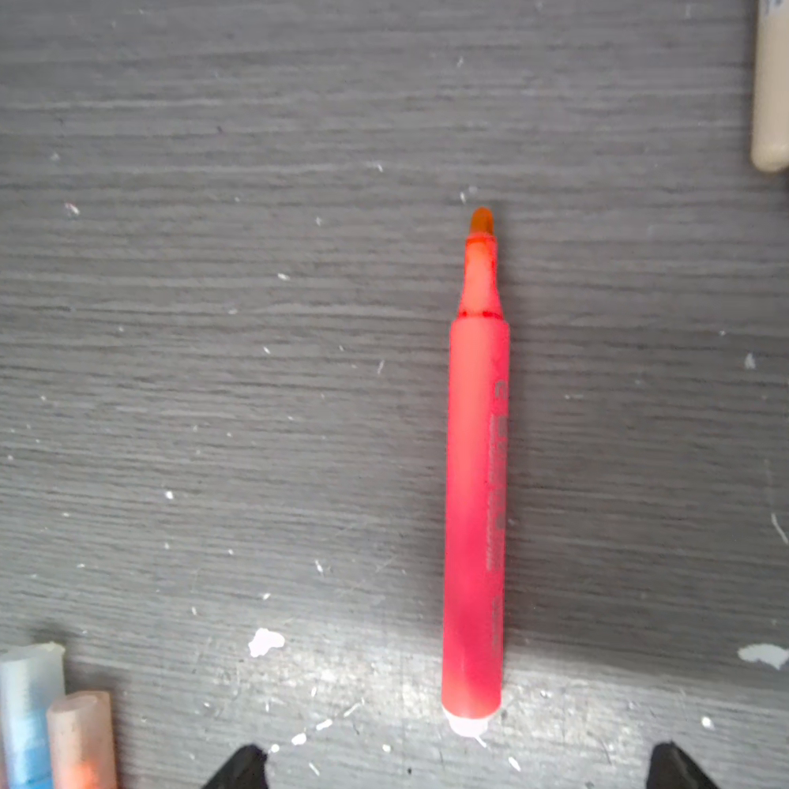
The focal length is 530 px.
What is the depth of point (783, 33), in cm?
11.7
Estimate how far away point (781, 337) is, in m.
0.128
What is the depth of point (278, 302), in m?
0.149
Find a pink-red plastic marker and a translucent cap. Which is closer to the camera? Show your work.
Pink-red plastic marker: pixel (482, 333), depth ≈ 12.6 cm
Translucent cap: pixel (81, 745), depth ≈ 15.6 cm
Depths: 12.6 < 15.6
Answer: pink-red plastic marker
